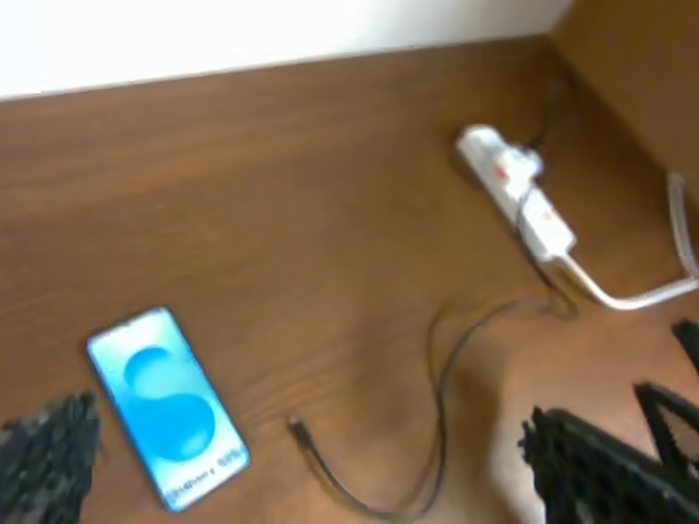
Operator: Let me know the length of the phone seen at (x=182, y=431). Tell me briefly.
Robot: Lengthwise, the phone seen at (x=182, y=431) comes in at around 15.9 centimetres.
